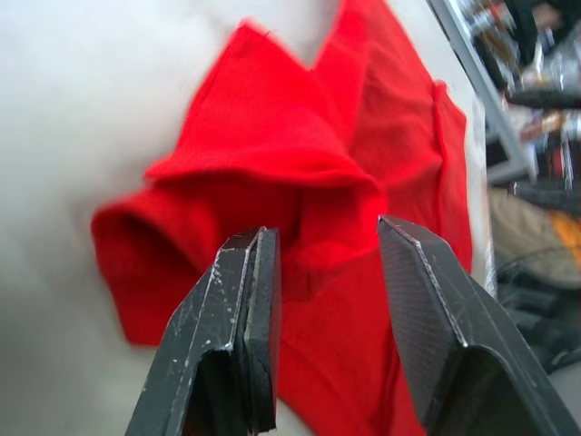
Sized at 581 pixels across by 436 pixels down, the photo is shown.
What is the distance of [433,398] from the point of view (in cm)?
6.4

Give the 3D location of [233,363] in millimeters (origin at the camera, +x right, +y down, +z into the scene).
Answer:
(-9, 24, 57)

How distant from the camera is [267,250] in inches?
3.02

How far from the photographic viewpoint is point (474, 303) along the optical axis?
0.203 ft

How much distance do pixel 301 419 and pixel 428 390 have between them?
9.4 cm

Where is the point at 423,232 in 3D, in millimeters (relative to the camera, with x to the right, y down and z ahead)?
(30, 4, 81)

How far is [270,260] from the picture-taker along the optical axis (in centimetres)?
7.4

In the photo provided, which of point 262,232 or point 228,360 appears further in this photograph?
point 262,232

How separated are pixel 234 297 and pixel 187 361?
13mm

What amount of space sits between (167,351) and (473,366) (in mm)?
49

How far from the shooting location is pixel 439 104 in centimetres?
37.5

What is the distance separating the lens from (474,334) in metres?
0.06

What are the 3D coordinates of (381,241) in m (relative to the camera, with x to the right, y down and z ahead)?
(0.023, 0.006, 0.092)

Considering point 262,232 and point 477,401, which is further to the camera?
point 262,232

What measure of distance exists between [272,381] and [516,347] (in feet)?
0.13

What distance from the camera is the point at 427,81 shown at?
393 millimetres

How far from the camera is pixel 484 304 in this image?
6.2cm

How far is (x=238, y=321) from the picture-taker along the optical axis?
6.1 centimetres

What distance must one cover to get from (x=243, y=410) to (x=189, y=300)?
0.02 metres
